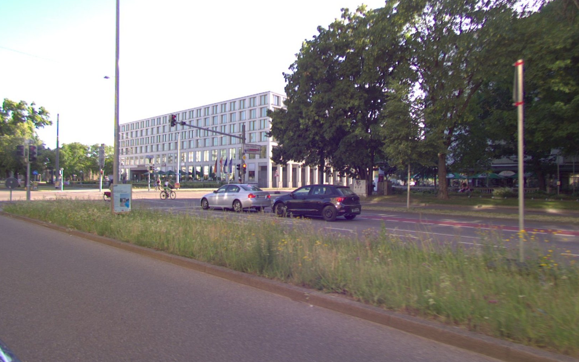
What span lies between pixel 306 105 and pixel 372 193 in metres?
9.32

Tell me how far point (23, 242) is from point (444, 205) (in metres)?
22.8

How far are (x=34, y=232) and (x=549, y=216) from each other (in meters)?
20.4

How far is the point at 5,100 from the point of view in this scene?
64667 mm

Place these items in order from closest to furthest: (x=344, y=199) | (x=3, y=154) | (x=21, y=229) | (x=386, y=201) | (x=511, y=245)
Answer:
1. (x=511, y=245)
2. (x=21, y=229)
3. (x=344, y=199)
4. (x=386, y=201)
5. (x=3, y=154)

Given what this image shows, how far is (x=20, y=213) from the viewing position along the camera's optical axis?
1328 cm

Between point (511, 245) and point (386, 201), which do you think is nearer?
point (511, 245)

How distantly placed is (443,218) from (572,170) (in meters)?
47.2

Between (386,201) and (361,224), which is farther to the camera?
(386,201)

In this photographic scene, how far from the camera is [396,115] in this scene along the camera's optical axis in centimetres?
2047

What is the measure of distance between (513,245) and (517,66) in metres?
4.81

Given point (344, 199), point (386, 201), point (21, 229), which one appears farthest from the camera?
point (386, 201)

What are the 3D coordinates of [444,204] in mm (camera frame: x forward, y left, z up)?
(23905, -10325, -1472)

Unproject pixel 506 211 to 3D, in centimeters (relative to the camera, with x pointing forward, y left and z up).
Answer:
(1995, -1204, -160)

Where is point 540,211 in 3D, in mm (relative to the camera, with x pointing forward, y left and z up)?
(19539, -13578, -1599)

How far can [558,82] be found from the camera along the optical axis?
16.9 m

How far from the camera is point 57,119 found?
5736 cm

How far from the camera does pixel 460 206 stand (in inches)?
898

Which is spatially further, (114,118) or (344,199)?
(344,199)

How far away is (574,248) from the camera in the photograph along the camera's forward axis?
26.2 feet

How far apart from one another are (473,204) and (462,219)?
26.7ft

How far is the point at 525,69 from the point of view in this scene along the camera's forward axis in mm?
4930

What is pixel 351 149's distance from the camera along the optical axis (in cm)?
2741
